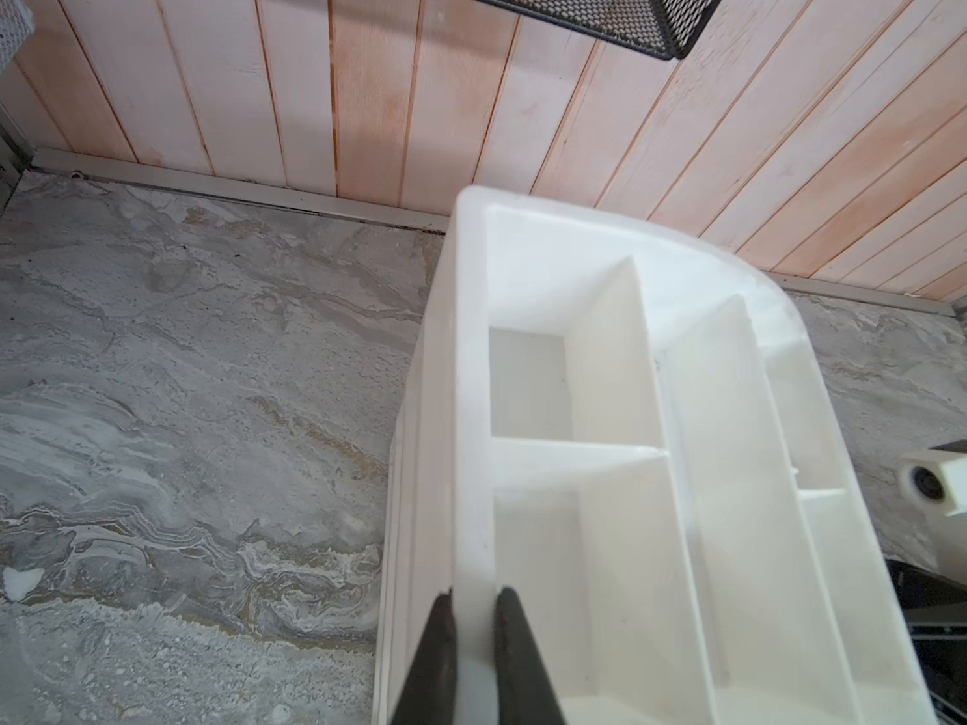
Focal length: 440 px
To be in line with the white organizer at pixel [640, 468], the fingertips should slide 6.0 cm to the right.
Moving straight along its axis, the tool tip reaches the level of the white organizer at pixel [640, 468] after 6.3 cm.
